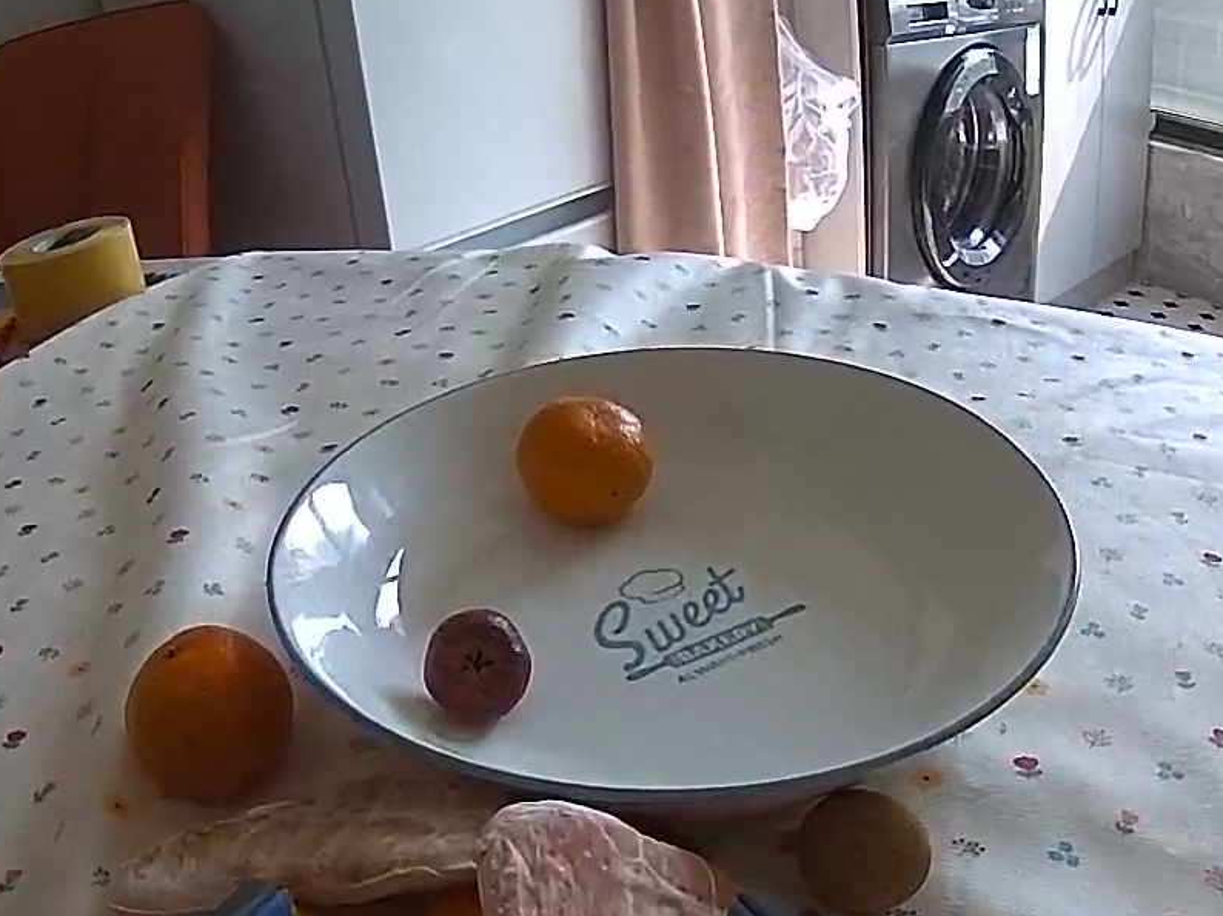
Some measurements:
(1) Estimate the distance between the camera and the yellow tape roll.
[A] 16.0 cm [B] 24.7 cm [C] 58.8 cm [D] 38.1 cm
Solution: C
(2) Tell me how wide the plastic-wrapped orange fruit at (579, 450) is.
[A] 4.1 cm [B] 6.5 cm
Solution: A
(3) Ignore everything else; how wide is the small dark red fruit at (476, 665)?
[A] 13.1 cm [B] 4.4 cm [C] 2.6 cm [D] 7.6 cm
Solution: C
